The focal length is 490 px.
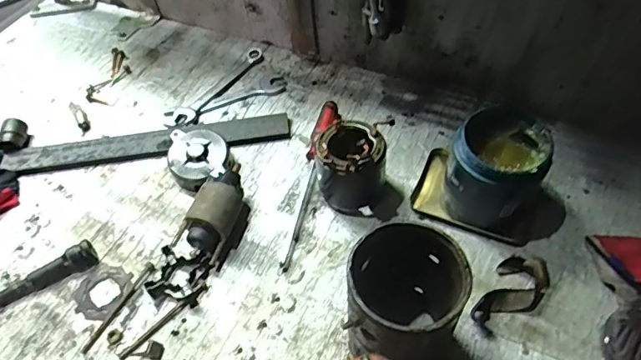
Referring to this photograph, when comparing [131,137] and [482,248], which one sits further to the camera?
[131,137]

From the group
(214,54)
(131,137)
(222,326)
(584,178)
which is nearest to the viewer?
(222,326)

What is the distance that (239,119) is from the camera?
2.165 ft

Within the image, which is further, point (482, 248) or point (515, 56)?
point (515, 56)

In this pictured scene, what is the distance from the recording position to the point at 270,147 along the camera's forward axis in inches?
24.65

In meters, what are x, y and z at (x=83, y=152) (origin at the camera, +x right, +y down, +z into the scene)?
(-0.301, -0.034, 0.628)

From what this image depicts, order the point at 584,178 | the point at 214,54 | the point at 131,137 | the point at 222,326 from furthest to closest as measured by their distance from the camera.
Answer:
1. the point at 214,54
2. the point at 131,137
3. the point at 584,178
4. the point at 222,326

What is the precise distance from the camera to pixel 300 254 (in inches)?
20.79

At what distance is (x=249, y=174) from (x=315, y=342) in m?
0.22

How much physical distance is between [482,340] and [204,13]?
61.6 centimetres

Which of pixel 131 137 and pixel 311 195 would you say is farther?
pixel 131 137

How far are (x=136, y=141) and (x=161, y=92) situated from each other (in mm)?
104

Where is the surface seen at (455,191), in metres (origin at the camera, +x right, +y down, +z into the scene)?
(0.139, 0.012, 0.509)

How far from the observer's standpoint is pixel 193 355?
1.540 ft

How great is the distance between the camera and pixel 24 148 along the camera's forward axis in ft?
2.12

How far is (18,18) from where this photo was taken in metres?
0.85

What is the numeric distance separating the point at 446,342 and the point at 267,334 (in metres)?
0.17

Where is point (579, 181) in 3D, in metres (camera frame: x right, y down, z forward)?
(0.298, 0.001, 0.568)

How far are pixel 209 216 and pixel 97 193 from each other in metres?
0.18

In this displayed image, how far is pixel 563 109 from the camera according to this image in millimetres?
614

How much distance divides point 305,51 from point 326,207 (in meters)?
0.26

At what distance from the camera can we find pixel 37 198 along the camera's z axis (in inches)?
23.60

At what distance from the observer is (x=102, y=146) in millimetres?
633
